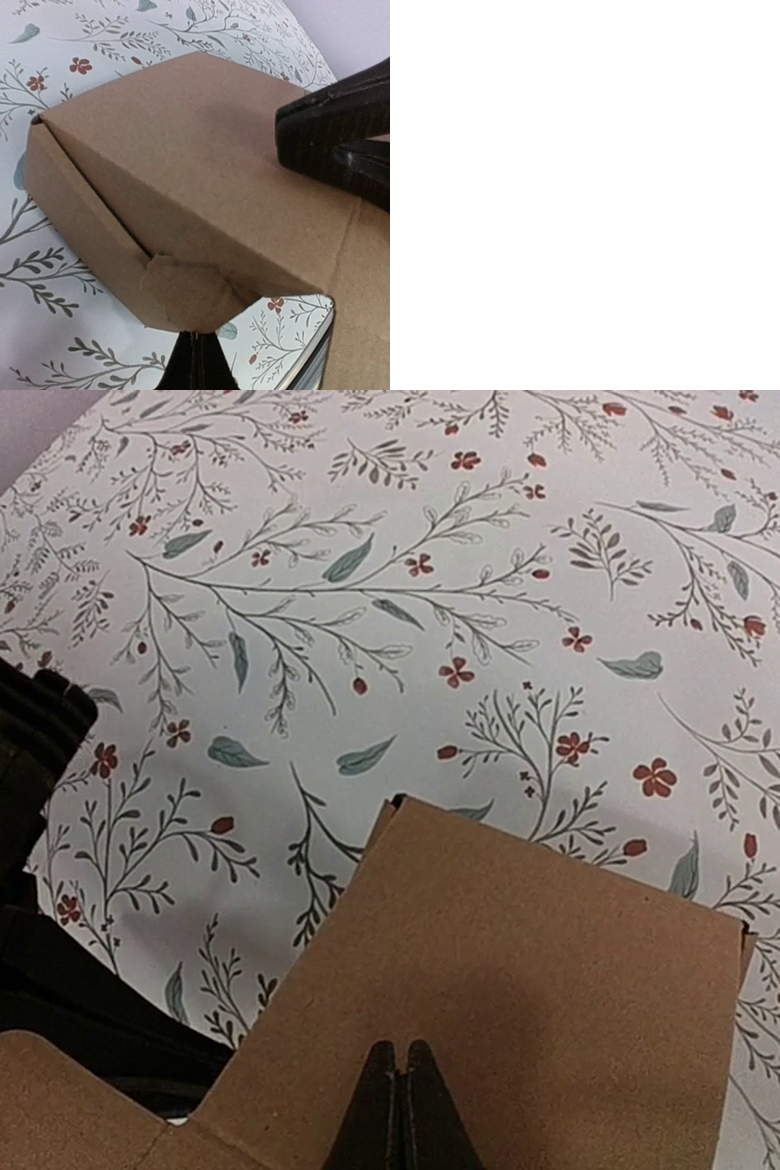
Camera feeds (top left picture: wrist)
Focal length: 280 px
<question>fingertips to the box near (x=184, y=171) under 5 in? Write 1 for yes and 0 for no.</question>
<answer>1</answer>
